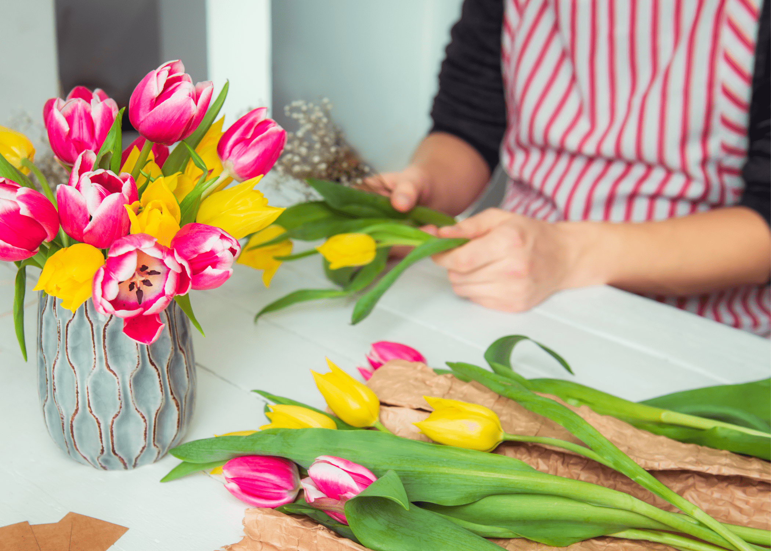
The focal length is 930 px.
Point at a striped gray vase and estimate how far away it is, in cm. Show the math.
Pixel: (113, 384)
Endpoints: (37, 321), (180, 440)
Size in pixels = √((180 − 37)² + (440 − 321)²) = 186 px
Real size ≈ 12.4 cm
Distance = focal length × real size / size in pixels = 930 × 12.4 / 186 = 62.0 cm
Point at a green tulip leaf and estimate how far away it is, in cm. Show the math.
Pixel: (397, 272)
Endpoints: (351, 318), (466, 239)
Size in pixels = √((466 − 351)² + (318 − 239)²) = 140 px
Real size ≈ 12.5 cm
Distance = focal length × real size / size in pixels = 930 × 12.5 / 140 = 83.0 cm
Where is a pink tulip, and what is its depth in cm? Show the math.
Pixel: (140, 285)
Endpoints: (133, 339), (144, 234)
Size in pixels = √((144 − 133)² + (339 − 234)²) = 106 px
Real size ≈ 6.1 cm
Distance = focal length × real size / size in pixels = 930 × 6.1 / 106 = 53.5 cm
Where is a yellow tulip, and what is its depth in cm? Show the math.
Pixel: (462, 424)
Endpoints: (413, 423), (503, 435)
Size in pixels = √((503 − 413)² + (435 − 423)²) = 91 px
Real size ≈ 6.1 cm
Distance = focal length × real size / size in pixels = 930 × 6.1 / 91 = 62.3 cm
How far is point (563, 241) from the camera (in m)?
0.987
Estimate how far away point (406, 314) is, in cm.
91.7
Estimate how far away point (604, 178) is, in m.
1.153
